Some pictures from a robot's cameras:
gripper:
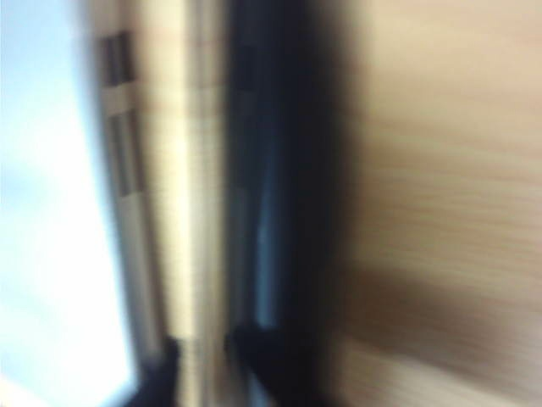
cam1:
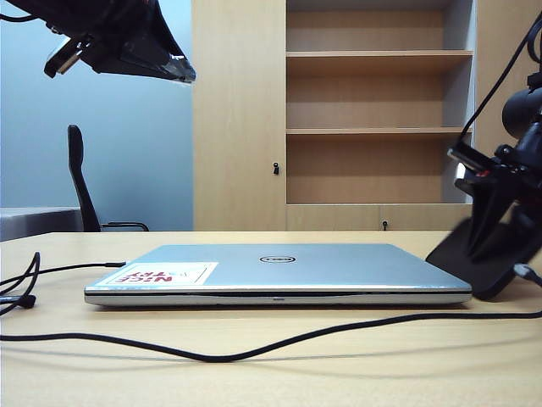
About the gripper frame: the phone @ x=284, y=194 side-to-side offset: right: 1.1 centimeters
